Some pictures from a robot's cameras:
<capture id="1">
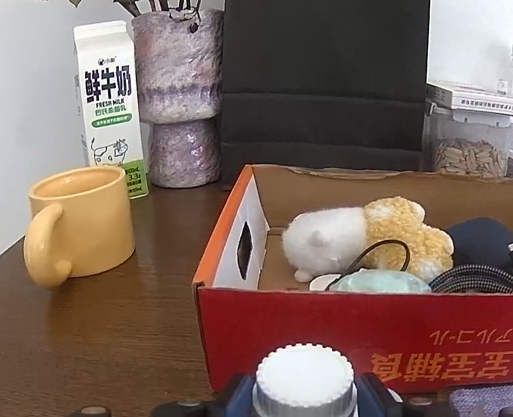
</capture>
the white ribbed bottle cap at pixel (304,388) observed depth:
5.3 inches
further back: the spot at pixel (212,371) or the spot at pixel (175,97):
the spot at pixel (175,97)
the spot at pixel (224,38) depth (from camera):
20.9 inches
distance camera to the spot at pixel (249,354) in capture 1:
8.6 inches
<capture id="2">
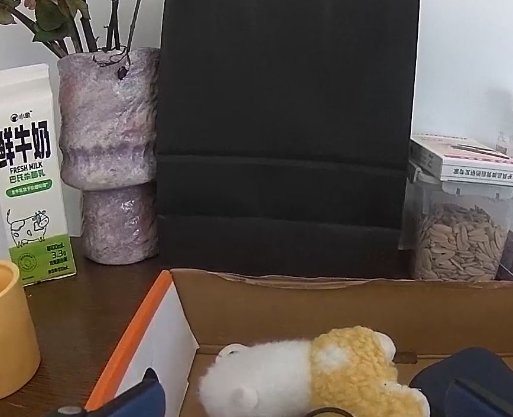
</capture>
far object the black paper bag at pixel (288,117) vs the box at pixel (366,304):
the black paper bag
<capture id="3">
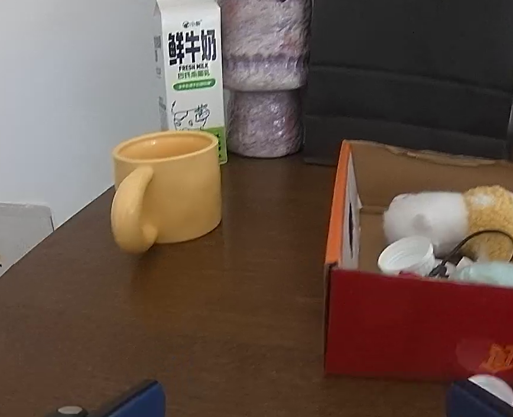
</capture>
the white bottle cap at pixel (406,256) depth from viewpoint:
11.9 inches
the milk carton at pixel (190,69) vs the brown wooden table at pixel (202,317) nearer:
the brown wooden table
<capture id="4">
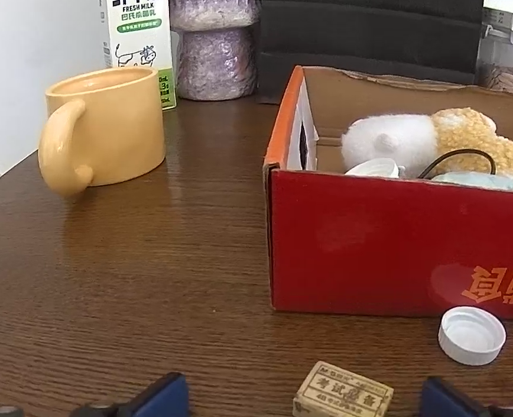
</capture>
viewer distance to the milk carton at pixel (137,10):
17.9 inches
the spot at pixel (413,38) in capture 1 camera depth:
19.1 inches
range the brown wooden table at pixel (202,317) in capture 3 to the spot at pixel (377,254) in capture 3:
5.9 inches
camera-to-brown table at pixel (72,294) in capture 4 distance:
8.6 inches
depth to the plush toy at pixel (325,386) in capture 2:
8.8 inches
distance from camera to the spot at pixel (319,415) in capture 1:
5.1 inches
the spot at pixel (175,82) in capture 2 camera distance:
17.0 inches
